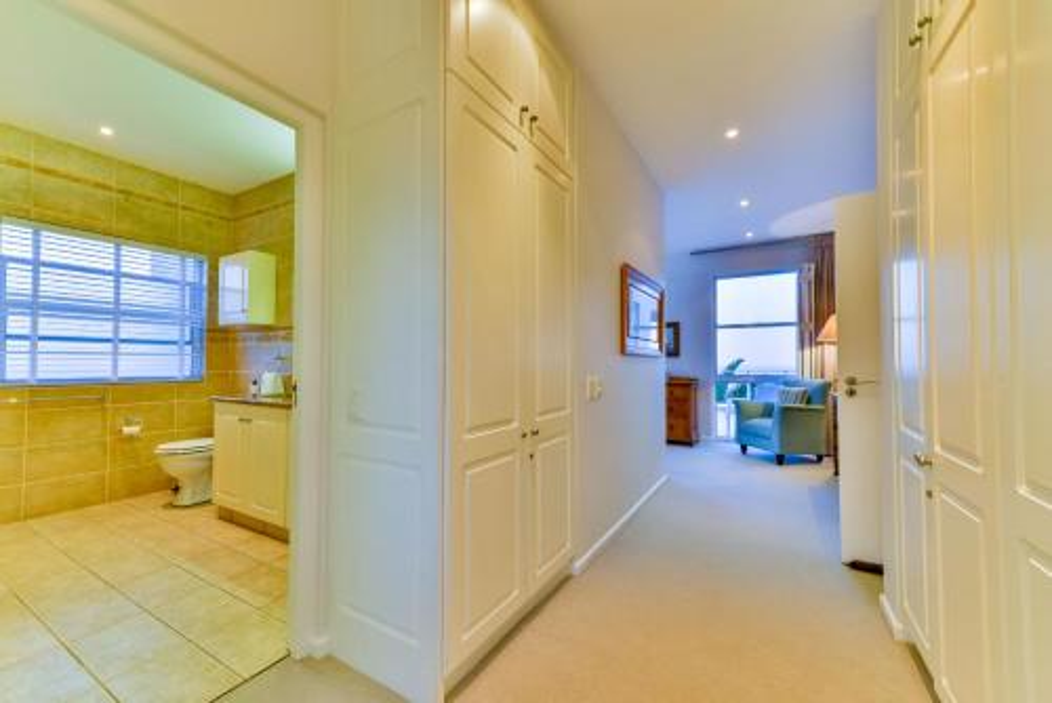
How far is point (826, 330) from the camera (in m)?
4.316
